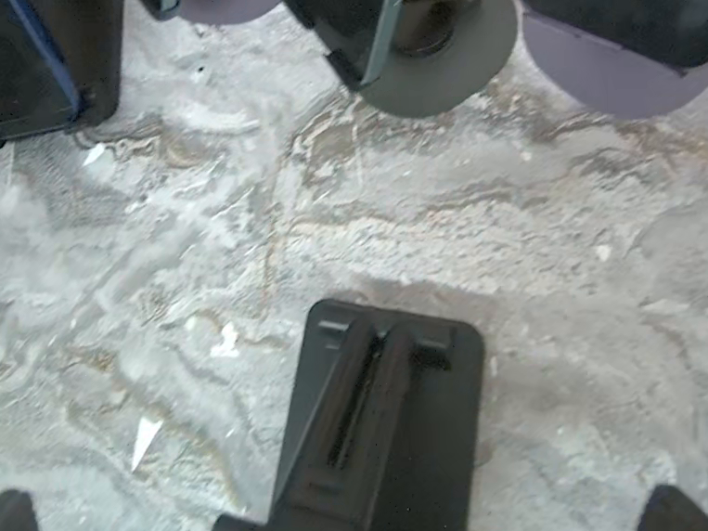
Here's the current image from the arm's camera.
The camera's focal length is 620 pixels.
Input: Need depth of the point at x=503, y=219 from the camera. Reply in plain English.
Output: 0.254 m or so.
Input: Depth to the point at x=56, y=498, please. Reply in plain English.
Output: Roughly 0.270 m from the viewpoint.
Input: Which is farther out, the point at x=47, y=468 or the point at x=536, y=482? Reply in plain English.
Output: That would be the point at x=47, y=468.
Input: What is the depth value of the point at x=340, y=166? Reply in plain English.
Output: The depth is 0.275 m.
